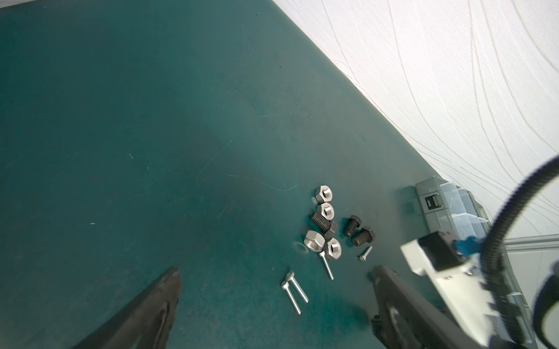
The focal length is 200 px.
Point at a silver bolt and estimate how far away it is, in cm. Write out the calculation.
Location: (284, 284)
Edges: (283, 281), (296, 311)
Size in pixels = sqrt((296 - 283)**2 + (311 - 281)**2) = 33 px
Real size ~ 3.4 cm
Depth = focal length * real size / size in pixels = 200 * 3.4 / 33 = 20.6 cm
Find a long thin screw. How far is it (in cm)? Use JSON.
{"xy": [323, 253], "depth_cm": 25.8}
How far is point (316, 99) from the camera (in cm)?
39.7
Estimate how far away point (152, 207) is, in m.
0.185
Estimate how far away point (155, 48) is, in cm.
24.9
